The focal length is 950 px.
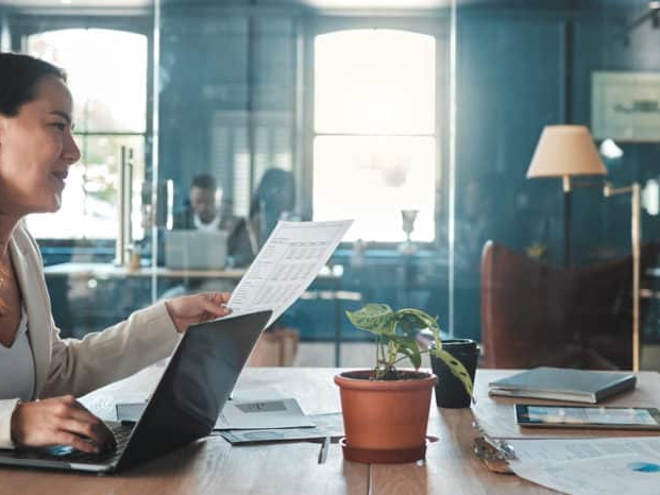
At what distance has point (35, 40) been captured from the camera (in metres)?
5.17

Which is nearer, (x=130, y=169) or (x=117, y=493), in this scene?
(x=117, y=493)

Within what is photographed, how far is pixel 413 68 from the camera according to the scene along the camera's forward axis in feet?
16.4

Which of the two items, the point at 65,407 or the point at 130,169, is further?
the point at 130,169

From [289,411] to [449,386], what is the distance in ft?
0.93

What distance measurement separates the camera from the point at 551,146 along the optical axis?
4.81 meters

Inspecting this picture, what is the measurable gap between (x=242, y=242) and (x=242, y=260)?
0.10 metres

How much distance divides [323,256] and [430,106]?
352 cm

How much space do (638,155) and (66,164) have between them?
3851mm

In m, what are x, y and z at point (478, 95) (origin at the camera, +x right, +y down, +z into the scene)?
(0.79, -0.80, 5.01)

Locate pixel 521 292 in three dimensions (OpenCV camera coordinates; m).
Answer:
(0.99, 0.23, 4.88)

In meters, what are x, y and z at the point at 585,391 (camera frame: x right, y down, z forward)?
(0.46, 0.26, 1.69)

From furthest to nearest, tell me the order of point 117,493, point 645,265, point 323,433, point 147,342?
point 645,265, point 147,342, point 323,433, point 117,493

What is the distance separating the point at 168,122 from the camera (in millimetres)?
5036

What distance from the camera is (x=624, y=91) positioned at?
5.02 meters

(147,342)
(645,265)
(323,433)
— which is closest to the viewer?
(323,433)

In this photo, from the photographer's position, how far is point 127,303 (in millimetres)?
5168

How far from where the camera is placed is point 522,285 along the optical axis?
488 cm

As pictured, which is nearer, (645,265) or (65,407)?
(65,407)

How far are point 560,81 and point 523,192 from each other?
62 centimetres

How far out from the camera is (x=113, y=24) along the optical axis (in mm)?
5129

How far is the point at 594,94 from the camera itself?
502cm

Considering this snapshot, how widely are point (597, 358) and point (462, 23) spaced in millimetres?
1899
